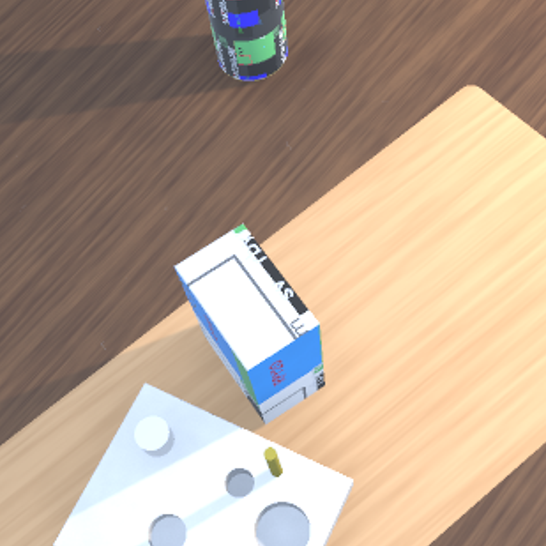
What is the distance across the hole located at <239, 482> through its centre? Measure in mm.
17
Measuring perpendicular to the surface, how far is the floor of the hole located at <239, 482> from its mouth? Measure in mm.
14
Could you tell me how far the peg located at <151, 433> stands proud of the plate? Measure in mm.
15
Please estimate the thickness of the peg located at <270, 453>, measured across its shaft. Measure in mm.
7
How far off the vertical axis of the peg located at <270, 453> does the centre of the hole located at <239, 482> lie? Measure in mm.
23
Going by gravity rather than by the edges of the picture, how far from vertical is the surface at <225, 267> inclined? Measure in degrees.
90
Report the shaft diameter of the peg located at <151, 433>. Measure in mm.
21
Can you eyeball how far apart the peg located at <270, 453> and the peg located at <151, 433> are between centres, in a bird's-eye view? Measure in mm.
74
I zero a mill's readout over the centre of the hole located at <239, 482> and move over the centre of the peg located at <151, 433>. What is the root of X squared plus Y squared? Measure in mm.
56
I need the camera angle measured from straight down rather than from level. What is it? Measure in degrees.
28
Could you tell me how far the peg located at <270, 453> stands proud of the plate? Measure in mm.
41
